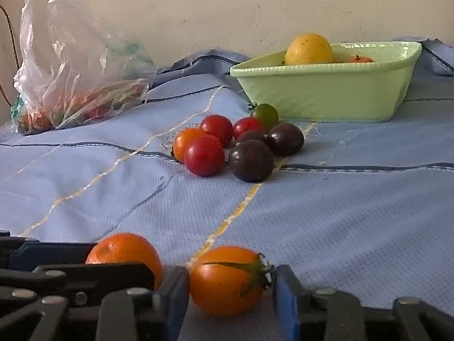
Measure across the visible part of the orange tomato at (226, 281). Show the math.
Actual span ~ 2.7 cm
Opposite edges: (226, 245), (226, 316)
Span in the image = 316 - 245 = 71 px
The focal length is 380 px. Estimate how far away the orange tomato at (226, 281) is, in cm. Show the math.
Depth = focal length * actual span / span in the image = 380 * 2.7 / 71 = 14.5 cm
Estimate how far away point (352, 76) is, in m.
0.290
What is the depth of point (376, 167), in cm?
24.3
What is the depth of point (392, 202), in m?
0.204
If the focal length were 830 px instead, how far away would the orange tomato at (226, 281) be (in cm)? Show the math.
Depth = focal length * actual span / span in the image = 830 * 2.7 / 71 = 31.6 cm
